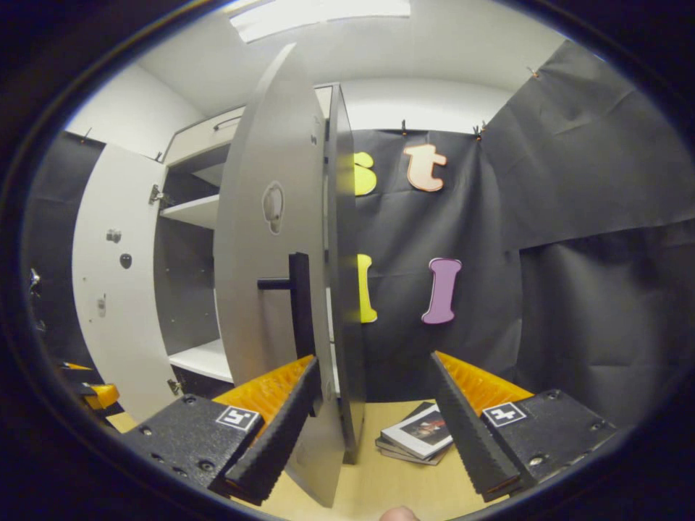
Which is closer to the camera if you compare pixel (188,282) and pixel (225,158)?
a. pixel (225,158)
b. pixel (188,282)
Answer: a
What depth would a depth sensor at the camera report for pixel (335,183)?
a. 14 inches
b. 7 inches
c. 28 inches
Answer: a
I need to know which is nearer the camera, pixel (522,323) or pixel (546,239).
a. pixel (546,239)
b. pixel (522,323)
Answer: a
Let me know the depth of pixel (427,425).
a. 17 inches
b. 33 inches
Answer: a
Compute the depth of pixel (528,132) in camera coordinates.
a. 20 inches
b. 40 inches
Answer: a
